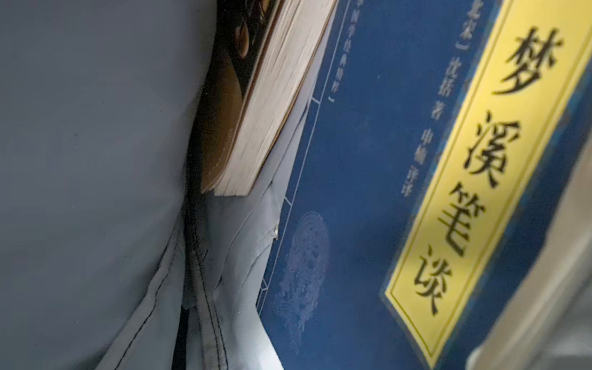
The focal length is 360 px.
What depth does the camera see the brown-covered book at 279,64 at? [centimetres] 20.4 cm
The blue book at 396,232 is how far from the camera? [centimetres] 12.8 cm
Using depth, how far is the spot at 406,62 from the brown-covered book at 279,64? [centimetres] 9.4 cm
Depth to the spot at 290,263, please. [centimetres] 20.1 cm
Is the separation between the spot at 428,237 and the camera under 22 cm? Yes
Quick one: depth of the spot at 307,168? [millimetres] 189 mm
